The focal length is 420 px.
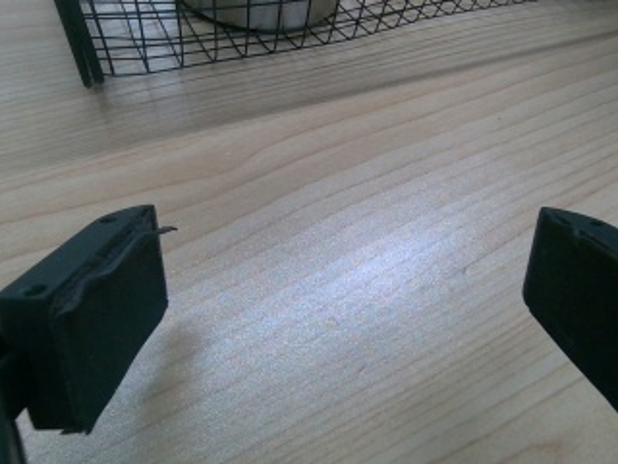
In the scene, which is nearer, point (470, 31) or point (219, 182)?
point (219, 182)

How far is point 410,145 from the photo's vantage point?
0.171 metres

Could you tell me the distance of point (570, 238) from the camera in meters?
0.080

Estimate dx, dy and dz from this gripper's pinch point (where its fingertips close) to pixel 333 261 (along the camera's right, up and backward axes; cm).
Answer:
(-0.5, -0.8, -2.6)

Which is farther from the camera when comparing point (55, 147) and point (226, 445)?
point (55, 147)

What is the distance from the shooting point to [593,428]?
0.389 feet

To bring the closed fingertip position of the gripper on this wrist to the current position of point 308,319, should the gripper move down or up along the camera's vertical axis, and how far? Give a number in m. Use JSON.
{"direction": "down", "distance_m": 0.024}

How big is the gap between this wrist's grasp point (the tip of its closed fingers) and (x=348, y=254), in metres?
0.029

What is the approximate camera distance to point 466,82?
19.9cm

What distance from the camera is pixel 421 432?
0.113 metres

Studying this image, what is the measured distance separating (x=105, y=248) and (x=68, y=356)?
0.020m

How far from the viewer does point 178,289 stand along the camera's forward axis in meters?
0.127

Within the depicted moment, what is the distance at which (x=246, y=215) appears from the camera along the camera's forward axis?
0.143 meters

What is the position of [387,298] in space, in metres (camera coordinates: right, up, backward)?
(0.025, -0.021, -0.133)

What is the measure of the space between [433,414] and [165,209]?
104 mm

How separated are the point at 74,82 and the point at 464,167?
0.159 metres

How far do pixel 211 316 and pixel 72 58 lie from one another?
12.7 cm

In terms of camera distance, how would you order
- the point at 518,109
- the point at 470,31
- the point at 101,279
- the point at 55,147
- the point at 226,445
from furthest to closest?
the point at 470,31, the point at 518,109, the point at 55,147, the point at 226,445, the point at 101,279

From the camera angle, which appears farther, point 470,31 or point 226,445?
point 470,31

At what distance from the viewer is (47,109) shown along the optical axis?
15.8 centimetres

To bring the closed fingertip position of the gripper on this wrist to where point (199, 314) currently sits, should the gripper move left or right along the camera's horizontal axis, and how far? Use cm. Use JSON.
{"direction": "left", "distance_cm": 4.4}

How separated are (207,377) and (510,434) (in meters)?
0.086

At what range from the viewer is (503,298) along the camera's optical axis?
13.8 centimetres

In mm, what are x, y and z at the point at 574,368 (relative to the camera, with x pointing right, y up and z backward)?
(83, -42, -128)

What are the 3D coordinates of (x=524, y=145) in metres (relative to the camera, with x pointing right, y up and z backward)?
(0.094, 0.038, -0.180)

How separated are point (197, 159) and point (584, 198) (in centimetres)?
15.4

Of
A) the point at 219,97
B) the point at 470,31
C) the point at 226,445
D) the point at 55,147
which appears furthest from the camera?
the point at 470,31
